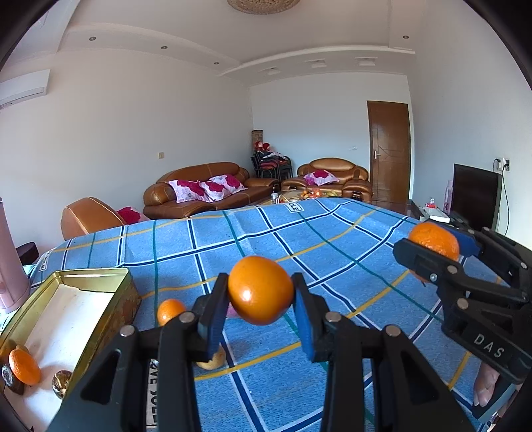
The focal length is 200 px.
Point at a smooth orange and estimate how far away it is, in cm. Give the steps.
Pixel: (259, 285)
Endpoints: (232, 268), (285, 311)
Span in pixels = √((285 - 232)² + (311 - 268)²) = 68 px
Physical span ≈ 3.5 cm
Depth = focal length · physical span / span in pixels = 200 · 3.5 / 68 = 10.3 cm
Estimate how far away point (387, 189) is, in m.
3.47
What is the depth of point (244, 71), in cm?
320.8
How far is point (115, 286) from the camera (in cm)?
24.6
